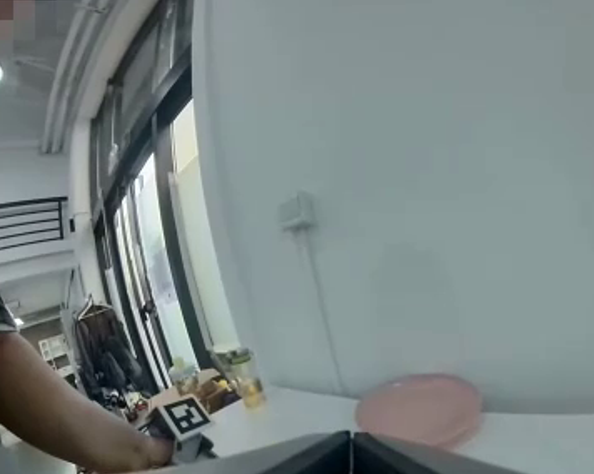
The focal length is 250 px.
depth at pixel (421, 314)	479 mm
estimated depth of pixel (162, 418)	276 mm
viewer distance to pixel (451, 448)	246 mm
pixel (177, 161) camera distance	1856 mm
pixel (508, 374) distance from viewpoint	343 mm
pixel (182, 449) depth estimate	248 mm
